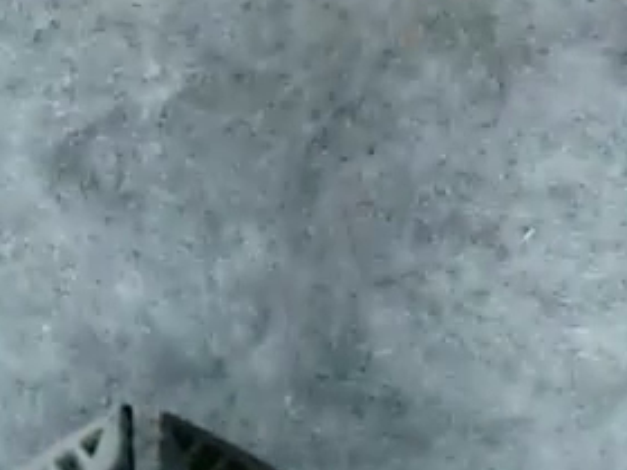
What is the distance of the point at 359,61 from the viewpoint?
19.4 cm

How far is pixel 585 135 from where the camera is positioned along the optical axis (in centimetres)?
19.8

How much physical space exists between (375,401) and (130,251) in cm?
5.0

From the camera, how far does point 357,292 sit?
179mm

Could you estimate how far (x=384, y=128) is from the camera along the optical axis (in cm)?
19.0

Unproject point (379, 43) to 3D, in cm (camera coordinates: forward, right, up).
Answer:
(19.6, 1.2, 3.6)

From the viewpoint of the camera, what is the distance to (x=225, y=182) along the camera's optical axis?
181mm

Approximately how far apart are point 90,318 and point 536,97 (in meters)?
0.094

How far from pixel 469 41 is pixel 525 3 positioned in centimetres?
1.5

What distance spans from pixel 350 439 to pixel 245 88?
0.067m

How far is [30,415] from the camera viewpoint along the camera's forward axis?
0.530 feet

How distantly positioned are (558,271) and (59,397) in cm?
9.2

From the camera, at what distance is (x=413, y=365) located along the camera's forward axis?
177 mm

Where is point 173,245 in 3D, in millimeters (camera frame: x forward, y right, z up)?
(176, -24, -2)

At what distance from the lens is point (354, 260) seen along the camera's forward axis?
0.594 ft

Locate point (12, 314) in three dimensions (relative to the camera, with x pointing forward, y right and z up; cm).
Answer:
(16.6, -5.0, -1.3)

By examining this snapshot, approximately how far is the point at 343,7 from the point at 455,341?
6.7 cm

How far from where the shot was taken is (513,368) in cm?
18.1
